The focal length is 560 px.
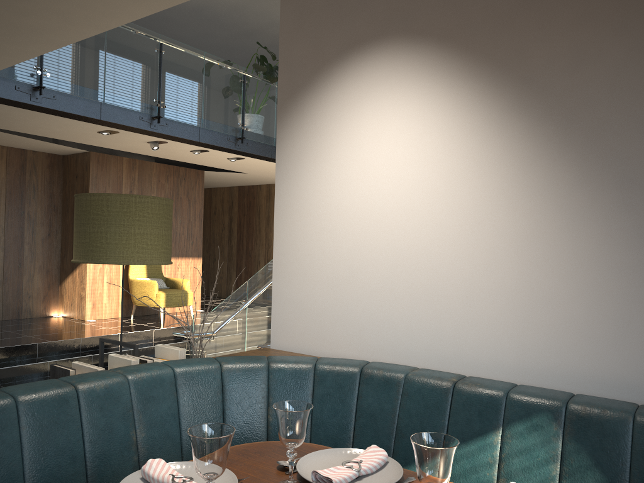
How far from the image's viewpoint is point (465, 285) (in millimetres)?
1961

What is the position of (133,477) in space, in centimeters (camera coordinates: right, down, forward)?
(-45, 54, 132)

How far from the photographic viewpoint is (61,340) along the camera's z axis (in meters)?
7.02

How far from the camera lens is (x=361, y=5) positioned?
88.3 inches

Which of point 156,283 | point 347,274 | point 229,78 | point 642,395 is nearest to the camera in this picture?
point 642,395

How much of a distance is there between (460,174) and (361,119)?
0.49 meters

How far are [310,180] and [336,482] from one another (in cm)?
136

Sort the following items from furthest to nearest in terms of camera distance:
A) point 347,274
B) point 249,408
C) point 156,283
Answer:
point 156,283 → point 347,274 → point 249,408

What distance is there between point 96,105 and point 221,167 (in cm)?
386

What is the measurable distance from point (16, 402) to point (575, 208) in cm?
172

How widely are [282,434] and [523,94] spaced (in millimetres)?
1333

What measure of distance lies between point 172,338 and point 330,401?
6879mm

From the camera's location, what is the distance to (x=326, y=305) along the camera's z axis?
232 cm

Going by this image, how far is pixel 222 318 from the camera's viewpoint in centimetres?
590

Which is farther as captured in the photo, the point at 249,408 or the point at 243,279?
the point at 243,279

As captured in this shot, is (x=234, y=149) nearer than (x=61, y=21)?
No

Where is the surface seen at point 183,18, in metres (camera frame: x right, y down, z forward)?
(-2.77, -4.61, 11.15)

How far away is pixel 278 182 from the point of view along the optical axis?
98.1 inches

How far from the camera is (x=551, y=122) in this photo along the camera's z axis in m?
1.80

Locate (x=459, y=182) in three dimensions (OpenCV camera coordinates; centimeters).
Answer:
(49, -24, 198)

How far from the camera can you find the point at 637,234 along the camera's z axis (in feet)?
5.41

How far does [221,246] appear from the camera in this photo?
1355 centimetres

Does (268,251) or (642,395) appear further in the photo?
(268,251)
